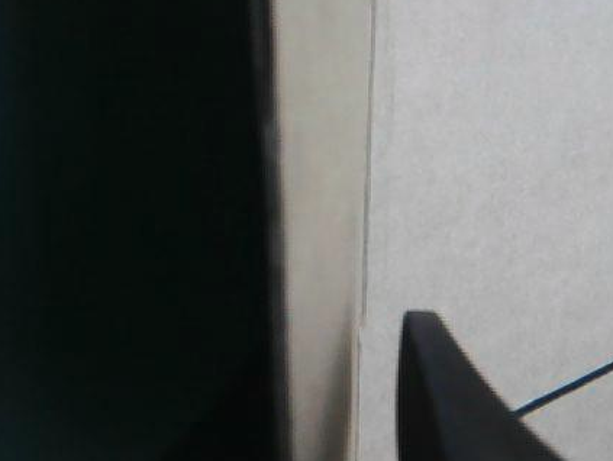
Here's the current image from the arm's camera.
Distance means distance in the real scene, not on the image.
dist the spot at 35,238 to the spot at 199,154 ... 3 centimetres
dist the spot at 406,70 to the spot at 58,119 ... 8 centimetres
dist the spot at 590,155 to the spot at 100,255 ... 15 centimetres
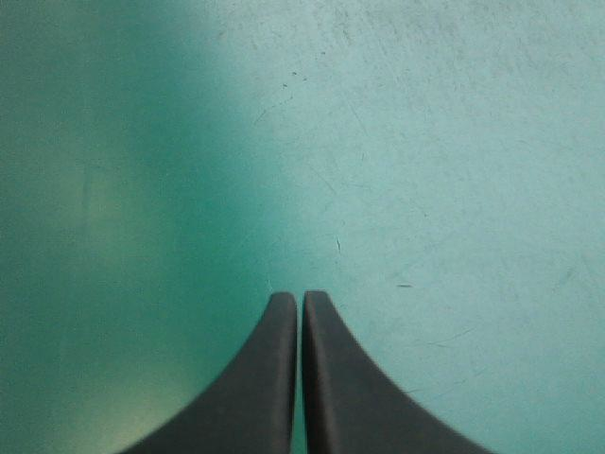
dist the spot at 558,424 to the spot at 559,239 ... 11 centimetres
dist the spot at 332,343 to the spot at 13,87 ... 42 centimetres
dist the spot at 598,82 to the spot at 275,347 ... 35 centimetres
